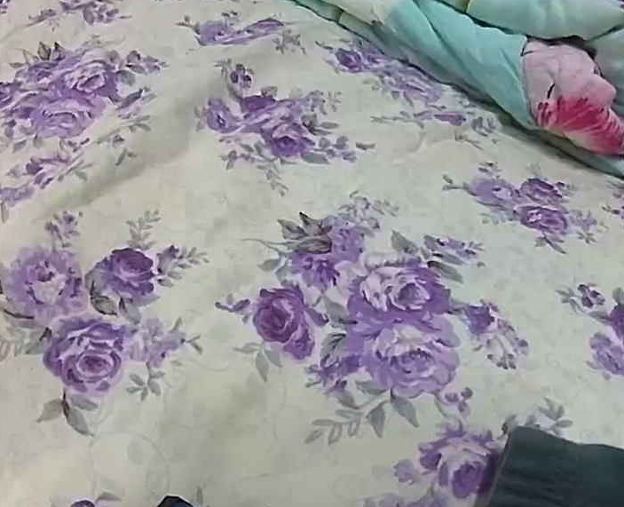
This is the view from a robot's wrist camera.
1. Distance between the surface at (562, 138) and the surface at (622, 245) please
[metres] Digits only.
0.07
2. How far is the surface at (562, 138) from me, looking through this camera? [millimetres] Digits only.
241
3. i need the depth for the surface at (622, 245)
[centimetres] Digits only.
19
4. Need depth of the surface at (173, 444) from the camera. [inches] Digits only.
4
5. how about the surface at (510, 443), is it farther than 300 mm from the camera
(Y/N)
N
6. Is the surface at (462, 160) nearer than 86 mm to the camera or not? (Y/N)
N
